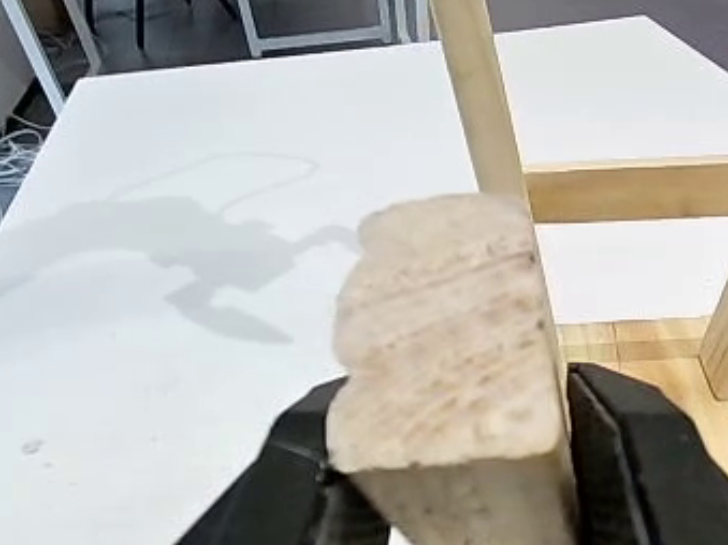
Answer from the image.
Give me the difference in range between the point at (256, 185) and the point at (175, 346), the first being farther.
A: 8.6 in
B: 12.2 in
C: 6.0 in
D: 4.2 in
C

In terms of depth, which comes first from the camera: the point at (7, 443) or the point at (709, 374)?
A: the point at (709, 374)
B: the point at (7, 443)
A

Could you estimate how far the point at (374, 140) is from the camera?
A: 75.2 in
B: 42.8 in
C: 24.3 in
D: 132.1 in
C

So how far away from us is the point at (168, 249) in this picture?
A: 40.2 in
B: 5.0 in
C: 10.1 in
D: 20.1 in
D

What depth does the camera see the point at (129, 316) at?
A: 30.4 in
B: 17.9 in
B

